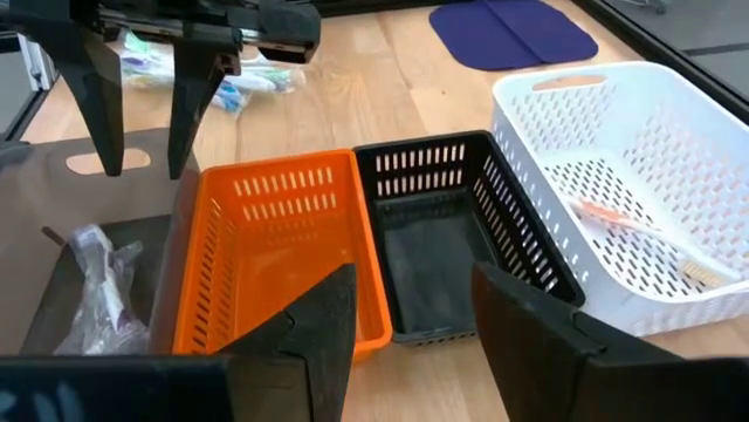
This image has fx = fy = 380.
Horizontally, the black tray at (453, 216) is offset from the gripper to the right.
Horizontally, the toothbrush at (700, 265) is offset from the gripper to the right.
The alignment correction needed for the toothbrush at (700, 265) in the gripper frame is 21.7 cm right and 7.2 cm down.
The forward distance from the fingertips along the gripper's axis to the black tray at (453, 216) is 19.2 cm.
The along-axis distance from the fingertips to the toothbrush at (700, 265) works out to 13.8 cm.
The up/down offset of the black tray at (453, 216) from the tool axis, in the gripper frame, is 5.6 cm down.
